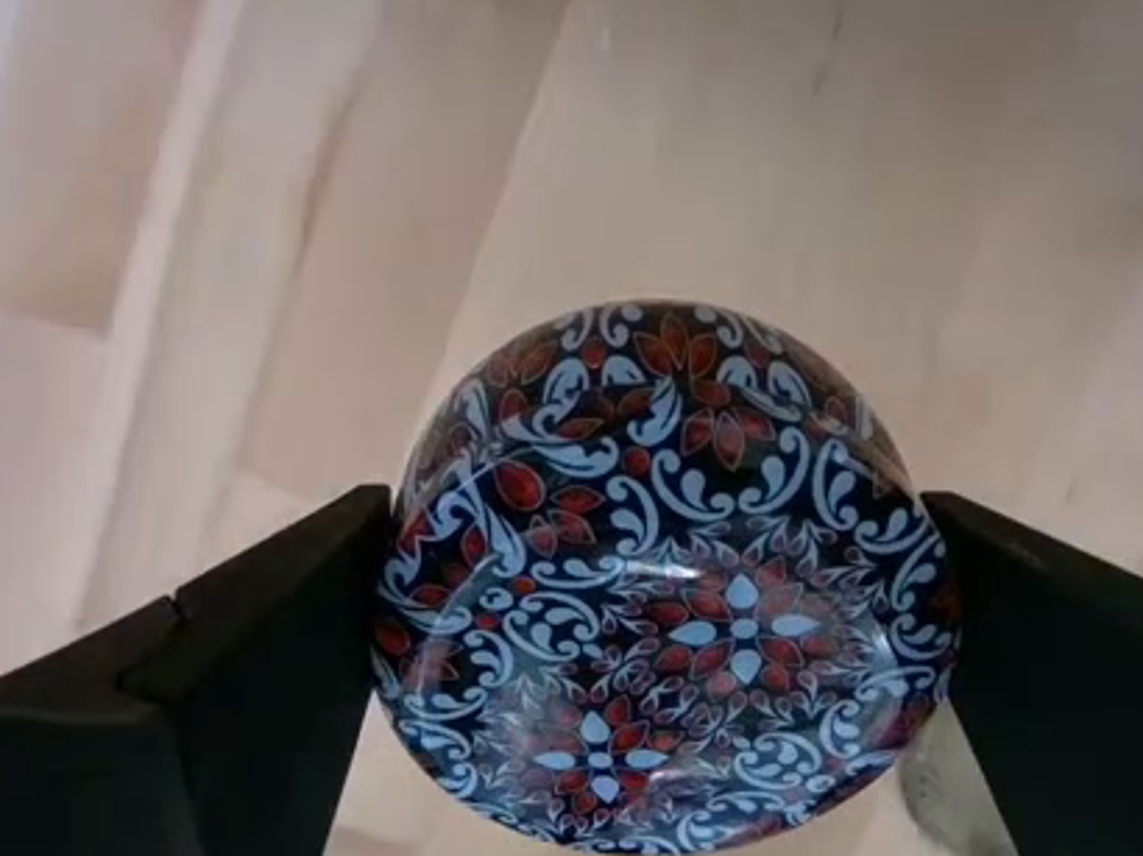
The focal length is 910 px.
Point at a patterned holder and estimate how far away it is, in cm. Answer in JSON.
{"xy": [667, 617], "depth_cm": 9.0}
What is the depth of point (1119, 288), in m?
0.276
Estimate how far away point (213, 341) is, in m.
0.267
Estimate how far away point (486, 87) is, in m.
0.257
